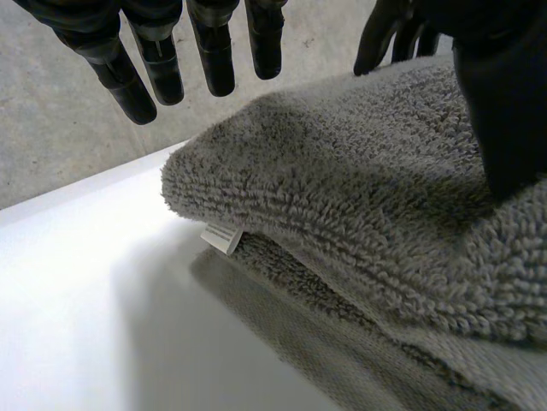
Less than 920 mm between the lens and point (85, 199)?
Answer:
Yep.
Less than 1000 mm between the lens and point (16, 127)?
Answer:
Yep.
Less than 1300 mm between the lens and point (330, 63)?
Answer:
Yep.
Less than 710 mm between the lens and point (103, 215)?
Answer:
Yep.
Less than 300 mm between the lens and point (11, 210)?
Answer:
Nope.
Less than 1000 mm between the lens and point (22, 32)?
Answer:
Yep.
